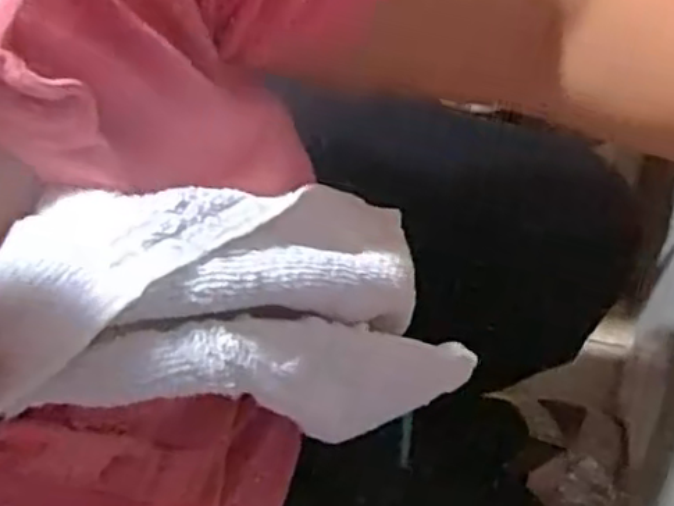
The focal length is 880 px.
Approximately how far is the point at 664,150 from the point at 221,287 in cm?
25.0

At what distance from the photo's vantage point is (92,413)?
0.773 ft

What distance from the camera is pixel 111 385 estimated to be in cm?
20.8

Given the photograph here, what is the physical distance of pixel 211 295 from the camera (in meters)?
0.221

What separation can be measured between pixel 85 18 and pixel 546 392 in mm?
829

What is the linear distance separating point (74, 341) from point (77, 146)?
4.5 centimetres

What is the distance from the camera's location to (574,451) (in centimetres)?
87.6

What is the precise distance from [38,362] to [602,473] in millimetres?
756

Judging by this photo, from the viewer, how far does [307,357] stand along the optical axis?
0.848ft

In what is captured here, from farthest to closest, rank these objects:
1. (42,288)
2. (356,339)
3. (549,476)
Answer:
(549,476)
(356,339)
(42,288)

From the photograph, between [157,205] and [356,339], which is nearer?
[157,205]

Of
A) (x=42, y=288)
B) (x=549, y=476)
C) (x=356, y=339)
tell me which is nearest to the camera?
(x=42, y=288)

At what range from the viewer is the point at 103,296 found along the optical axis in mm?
202

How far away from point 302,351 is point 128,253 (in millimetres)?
67

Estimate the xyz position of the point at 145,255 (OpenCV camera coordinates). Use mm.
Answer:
(-44, 1, 210)

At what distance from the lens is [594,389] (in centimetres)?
95.2

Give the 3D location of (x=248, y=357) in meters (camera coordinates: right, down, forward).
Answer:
(-0.023, 0.027, 0.231)

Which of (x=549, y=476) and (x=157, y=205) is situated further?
(x=549, y=476)

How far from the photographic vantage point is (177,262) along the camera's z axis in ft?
0.705

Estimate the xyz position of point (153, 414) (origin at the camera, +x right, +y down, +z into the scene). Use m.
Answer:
(-0.054, 0.048, 0.266)

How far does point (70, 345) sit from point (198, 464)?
0.116m

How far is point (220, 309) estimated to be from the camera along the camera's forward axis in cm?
22.5
